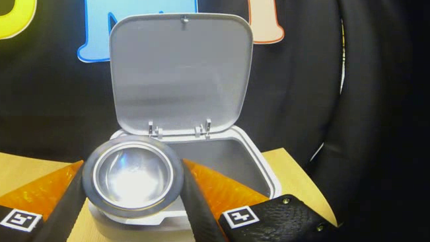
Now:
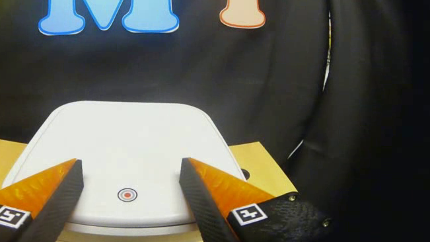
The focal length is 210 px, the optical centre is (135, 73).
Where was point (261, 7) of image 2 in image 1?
[279, 22]
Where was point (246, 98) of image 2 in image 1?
[270, 108]
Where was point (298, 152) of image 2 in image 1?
[319, 154]
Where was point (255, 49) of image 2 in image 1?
[277, 62]
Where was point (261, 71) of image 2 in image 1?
[282, 82]
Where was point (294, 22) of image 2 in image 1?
[310, 32]
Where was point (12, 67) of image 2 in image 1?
[52, 91]
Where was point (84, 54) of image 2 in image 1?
hidden
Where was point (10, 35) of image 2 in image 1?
[49, 61]
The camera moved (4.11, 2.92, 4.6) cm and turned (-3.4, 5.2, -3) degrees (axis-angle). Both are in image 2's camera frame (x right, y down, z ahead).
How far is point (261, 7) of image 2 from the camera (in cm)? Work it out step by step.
In image 1: (279, 22)
Lens distortion: too large to triangulate
Depth by eye ~ 51.8 cm
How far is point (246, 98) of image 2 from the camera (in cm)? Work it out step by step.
In image 1: (270, 108)
Lens distortion: too large to triangulate
Depth by eye ~ 59.7 cm
